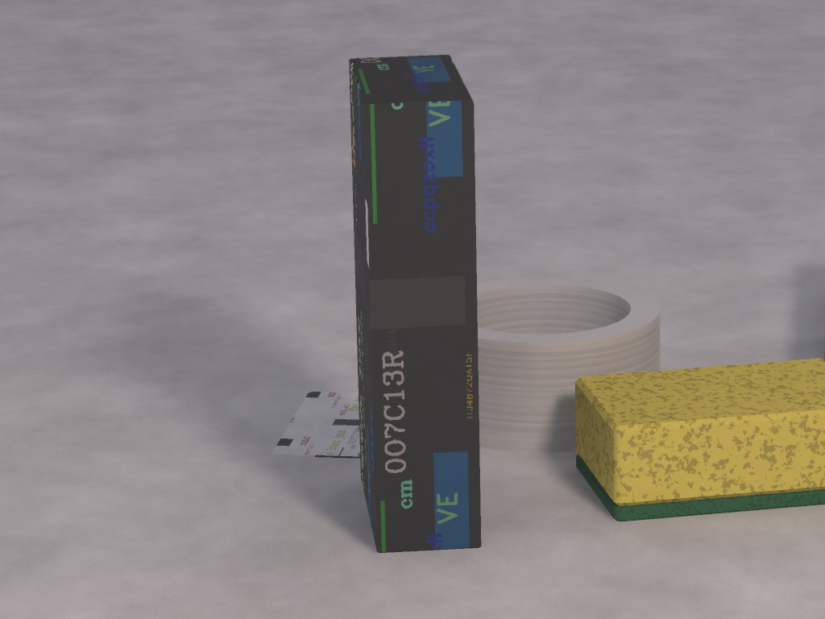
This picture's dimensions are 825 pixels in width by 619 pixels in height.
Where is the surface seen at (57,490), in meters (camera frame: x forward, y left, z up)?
(1.226, 0.145, -0.074)

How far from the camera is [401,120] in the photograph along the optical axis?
1.102m

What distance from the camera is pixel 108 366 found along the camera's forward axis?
1389mm

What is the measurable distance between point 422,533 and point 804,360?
195 millimetres

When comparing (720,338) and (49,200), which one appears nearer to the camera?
(720,338)

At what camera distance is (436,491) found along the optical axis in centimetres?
114.3

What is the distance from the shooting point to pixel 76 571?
113.8 centimetres

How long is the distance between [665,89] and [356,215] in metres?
0.791

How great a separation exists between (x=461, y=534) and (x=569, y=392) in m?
0.123

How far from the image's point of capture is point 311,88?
1971 millimetres

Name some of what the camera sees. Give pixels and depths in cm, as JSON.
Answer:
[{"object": "sponge", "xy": [703, 438], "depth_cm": 117.2}]

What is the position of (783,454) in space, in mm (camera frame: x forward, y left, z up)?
(1180, -145, -57)

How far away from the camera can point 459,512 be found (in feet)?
3.762

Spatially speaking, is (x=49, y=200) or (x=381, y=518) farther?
(x=49, y=200)

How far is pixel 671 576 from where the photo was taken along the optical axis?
1119 millimetres

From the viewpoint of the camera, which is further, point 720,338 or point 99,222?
point 99,222

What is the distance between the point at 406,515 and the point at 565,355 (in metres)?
0.134

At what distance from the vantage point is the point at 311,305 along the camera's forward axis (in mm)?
1479
